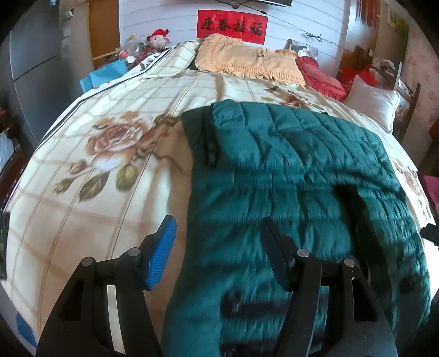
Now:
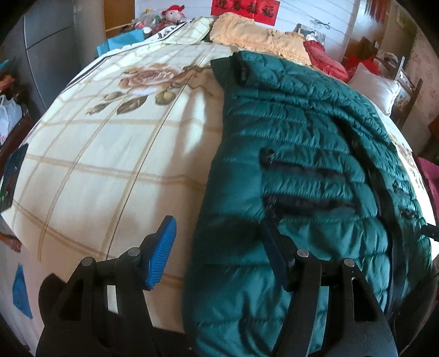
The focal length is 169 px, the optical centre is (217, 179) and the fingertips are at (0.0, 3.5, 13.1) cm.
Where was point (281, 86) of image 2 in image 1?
[266, 168]
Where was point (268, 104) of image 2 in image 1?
[248, 195]
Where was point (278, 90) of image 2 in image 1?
[262, 172]
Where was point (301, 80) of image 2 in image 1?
[296, 147]
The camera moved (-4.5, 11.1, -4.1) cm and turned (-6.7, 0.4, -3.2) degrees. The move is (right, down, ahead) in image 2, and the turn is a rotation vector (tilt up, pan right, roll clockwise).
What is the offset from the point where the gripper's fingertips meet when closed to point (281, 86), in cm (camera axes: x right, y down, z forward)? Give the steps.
Same point in image 1: (266, 168)
Lens distortion: too large to triangulate
Depth by eye ≈ 21.5 cm
Right of the camera ≈ 9.7 cm
Down from the camera ≈ -14.1 cm
From the fingertips = (right, down, depth) − fingertips = (9.7, -14.1, 21.5) − (0.0, 3.5, 13.1) = (9.7, -17.6, 8.4) cm
If I closed now, would that point be between the fingertips? no
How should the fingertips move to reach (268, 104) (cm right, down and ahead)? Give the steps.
Same point in image 1: (248, 195)
Lens distortion: too large to triangulate
Depth by eye ≈ 23.0 cm
Right of the camera ≈ 7.8 cm
Down from the camera ≈ -11.4 cm
From the fingertips = (right, down, depth) − fingertips = (7.8, -11.4, 23.0) − (0.0, 3.5, 13.1) = (7.8, -14.9, 9.9) cm
If I closed now, would that point be between the fingertips? no
